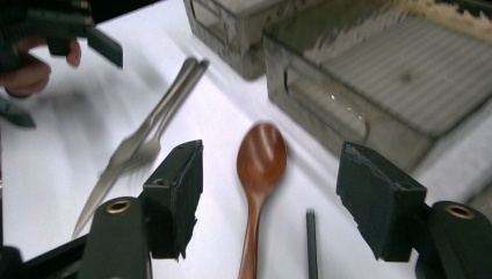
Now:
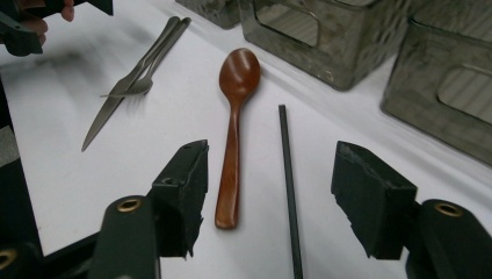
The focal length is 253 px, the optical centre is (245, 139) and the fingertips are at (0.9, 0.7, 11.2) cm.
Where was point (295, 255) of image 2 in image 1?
out of view
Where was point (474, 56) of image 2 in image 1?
out of view
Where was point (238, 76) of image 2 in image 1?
[259, 164]
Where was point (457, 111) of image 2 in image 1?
out of view
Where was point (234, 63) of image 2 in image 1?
[256, 145]
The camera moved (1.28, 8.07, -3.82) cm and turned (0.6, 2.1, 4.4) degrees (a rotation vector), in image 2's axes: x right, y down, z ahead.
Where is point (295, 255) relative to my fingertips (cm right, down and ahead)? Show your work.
Match in image 1: out of view, so can't triangulate
Depth ≈ 15.0 cm
Right of the camera = (x − centre x) × depth / focal length = (295 − 245) × 15.0 / 253 = 3.0 cm
Down from the camera = (y − centre y) × depth / focal length = (255 − 139) × 15.0 / 253 = 6.9 cm
From the fingertips = (right, down, depth) − fingertips = (3.0, 6.9, 15.0) − (0.9, 0.7, 11.2) = (2.1, 6.2, 3.8) cm
Between the fingers? no
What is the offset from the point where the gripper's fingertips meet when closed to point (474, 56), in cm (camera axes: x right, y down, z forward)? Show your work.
Match in image 1: out of view, so can't triangulate
Depth ≈ 13.8 cm
Right of the camera = (x − centre x) × depth / focal length = (474 − 245) × 13.8 / 253 = 12.5 cm
Down from the camera = (y − centre y) × depth / focal length = (56 − 139) × 13.8 / 253 = -4.5 cm
From the fingertips = (right, down, depth) − fingertips = (12.5, -4.5, 13.8) − (0.9, 0.7, 11.2) = (11.6, -5.2, 2.6) cm
Between the fingers? no
